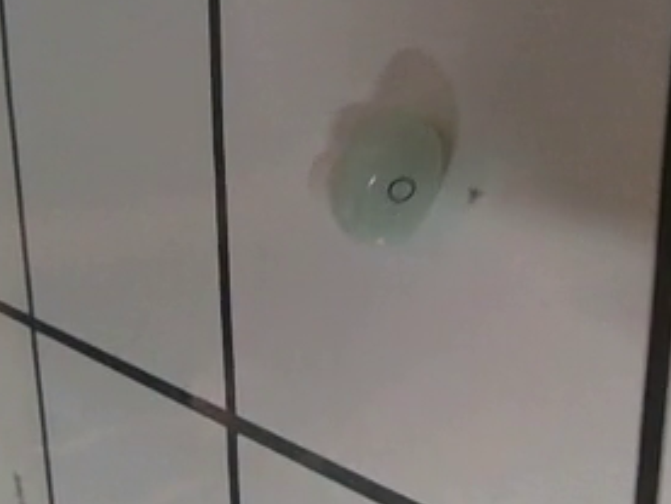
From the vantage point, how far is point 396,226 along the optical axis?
150mm

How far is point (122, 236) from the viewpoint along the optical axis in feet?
0.752

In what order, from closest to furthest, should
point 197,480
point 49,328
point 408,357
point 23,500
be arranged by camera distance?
point 408,357 < point 197,480 < point 49,328 < point 23,500

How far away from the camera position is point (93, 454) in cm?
26.2

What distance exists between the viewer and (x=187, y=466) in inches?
8.79

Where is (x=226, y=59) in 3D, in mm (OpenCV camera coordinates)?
(-20, -36, 186)

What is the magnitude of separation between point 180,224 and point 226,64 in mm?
39

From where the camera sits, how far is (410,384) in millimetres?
159

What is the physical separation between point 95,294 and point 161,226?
0.041 m

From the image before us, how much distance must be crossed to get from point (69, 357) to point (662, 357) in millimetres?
184

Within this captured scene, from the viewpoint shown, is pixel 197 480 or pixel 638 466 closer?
pixel 638 466

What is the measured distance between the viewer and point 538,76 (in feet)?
0.429

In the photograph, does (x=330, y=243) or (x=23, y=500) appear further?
(x=23, y=500)

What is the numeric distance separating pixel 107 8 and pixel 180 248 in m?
0.056

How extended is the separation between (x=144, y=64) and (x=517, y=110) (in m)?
0.102

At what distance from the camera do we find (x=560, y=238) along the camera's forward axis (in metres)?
0.131

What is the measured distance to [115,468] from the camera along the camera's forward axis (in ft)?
0.833

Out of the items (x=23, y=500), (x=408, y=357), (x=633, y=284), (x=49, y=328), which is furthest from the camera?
(x=23, y=500)

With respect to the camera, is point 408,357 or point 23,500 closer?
point 408,357

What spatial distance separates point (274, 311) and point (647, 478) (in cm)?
8.3

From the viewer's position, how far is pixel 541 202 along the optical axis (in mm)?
133

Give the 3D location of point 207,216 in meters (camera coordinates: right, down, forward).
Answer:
(-0.026, -0.007, 0.200)

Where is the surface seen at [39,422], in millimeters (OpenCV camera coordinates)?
(-88, 52, 289)
